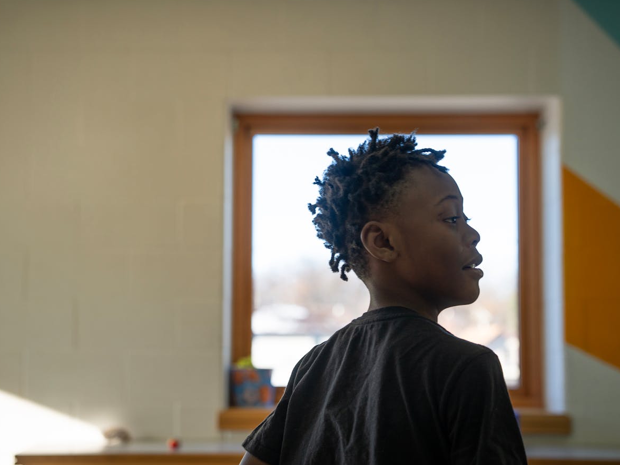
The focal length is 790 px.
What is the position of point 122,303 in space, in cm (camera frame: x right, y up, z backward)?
(-67, -25, -282)

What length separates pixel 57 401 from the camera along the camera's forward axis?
2.80 m

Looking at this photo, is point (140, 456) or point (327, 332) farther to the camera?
point (327, 332)

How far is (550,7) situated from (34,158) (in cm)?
195

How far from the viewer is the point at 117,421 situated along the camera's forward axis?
2.78 m

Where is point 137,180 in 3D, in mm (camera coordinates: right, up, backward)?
(-621, 188, -2861)

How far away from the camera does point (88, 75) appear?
2.90 m

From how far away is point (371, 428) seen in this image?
84 cm

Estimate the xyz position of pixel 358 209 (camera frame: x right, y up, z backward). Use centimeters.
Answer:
(6, 3, -100)

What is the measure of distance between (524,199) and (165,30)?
1493 millimetres

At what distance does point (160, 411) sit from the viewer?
2779 millimetres

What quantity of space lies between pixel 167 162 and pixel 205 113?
225 millimetres

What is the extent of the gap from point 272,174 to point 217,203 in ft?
1.03

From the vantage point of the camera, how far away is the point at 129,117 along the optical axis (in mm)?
2887

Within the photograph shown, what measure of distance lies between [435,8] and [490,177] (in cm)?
67

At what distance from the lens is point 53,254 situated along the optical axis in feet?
9.33

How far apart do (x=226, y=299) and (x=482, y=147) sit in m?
1.14

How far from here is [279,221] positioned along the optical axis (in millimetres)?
3056

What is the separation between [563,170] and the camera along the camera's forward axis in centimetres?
280
